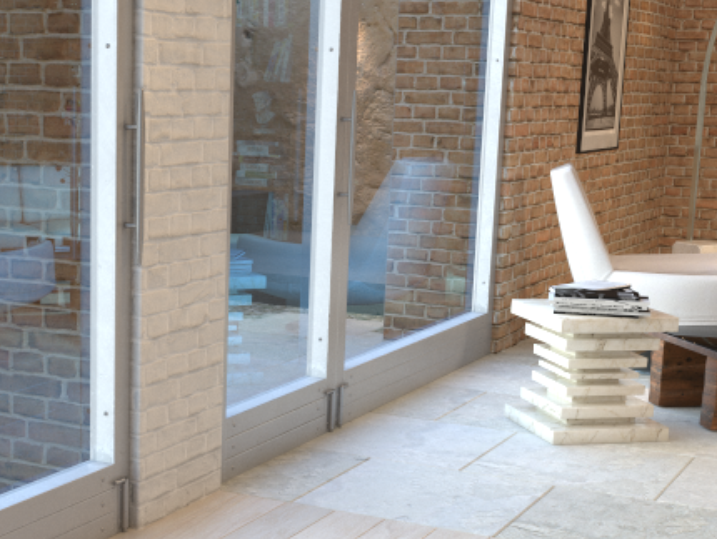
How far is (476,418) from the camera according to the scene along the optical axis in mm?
6155

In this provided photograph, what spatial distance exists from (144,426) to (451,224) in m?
2.99

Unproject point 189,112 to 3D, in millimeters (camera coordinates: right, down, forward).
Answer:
(-522, -478, 4500)

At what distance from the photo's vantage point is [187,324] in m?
4.59

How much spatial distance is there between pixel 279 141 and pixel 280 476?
1209 millimetres

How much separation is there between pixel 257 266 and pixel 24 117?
1.51 metres

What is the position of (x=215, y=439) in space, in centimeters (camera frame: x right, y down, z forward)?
(-48, 57, 483)

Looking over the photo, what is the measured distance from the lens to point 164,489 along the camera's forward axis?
14.9 ft

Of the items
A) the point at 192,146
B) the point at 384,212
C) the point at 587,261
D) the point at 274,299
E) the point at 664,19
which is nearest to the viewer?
the point at 192,146

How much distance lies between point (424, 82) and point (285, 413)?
1880 millimetres

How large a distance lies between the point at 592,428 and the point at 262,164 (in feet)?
5.66

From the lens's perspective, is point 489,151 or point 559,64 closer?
point 489,151

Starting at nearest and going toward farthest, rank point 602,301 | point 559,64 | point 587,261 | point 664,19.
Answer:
point 602,301
point 587,261
point 559,64
point 664,19

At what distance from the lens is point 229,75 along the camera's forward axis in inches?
186

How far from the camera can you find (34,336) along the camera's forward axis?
3993mm

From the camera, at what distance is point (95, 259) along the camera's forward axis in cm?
425

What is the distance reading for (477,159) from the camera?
7364 millimetres

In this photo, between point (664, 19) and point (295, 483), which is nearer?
point (295, 483)

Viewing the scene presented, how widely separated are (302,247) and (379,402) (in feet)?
3.31

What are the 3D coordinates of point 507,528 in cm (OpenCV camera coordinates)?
(47, 82, 462)

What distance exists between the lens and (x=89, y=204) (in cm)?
420

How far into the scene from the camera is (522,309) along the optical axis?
6039 millimetres

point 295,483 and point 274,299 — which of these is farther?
point 274,299
